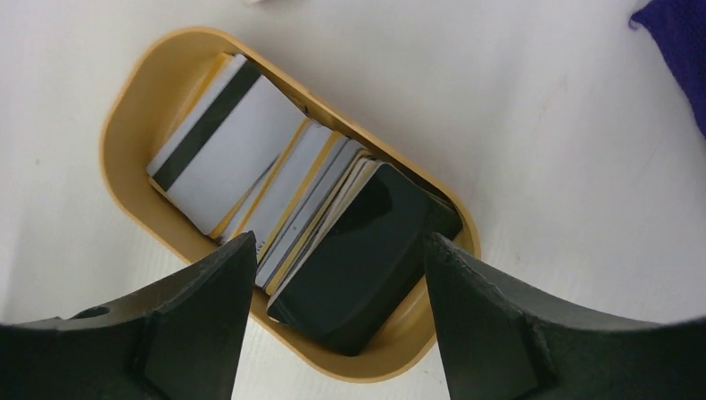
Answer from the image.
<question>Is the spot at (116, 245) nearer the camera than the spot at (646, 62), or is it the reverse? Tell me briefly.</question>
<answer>It looks like the spot at (646, 62) is nearer.</answer>
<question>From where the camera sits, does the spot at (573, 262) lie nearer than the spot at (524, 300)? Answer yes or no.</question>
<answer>no</answer>
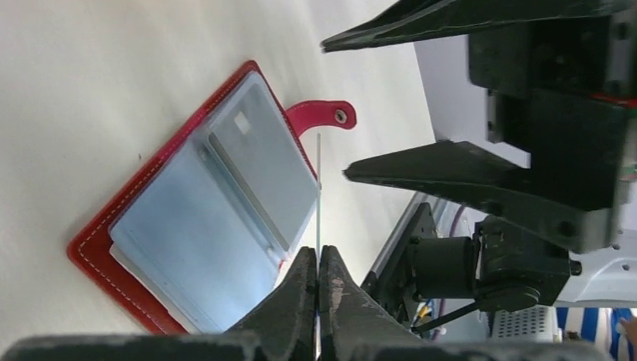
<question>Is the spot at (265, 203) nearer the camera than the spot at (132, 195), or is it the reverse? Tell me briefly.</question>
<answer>It looks like the spot at (132, 195) is nearer.</answer>
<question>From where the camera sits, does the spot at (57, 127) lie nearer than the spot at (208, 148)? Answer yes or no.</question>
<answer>yes</answer>
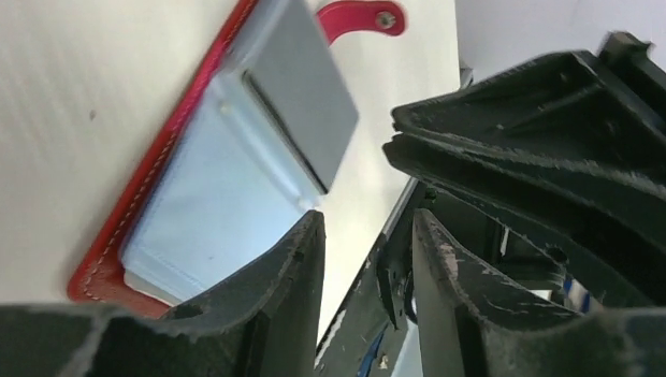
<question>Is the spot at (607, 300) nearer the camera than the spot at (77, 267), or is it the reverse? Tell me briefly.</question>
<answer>It looks like the spot at (77, 267) is nearer.</answer>
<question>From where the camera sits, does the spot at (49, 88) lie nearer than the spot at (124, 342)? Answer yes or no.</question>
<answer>no</answer>
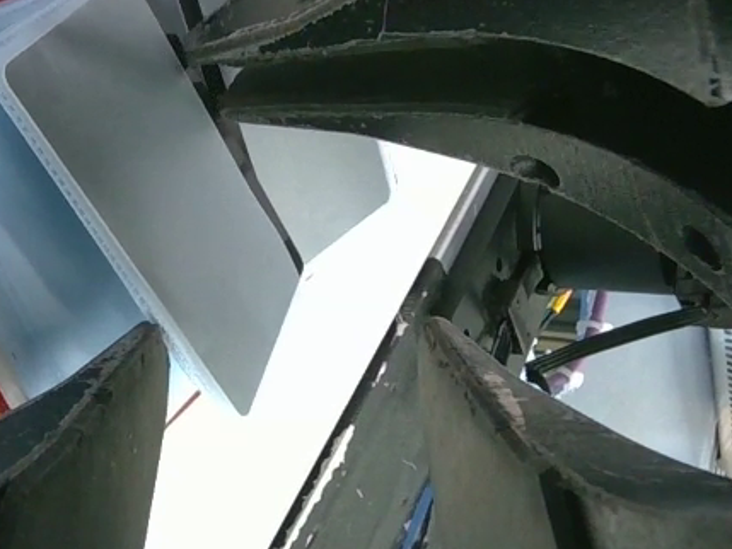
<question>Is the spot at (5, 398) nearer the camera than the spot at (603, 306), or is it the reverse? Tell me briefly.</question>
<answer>It looks like the spot at (5, 398) is nearer.</answer>
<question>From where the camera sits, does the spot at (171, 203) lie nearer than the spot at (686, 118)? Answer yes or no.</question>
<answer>no</answer>
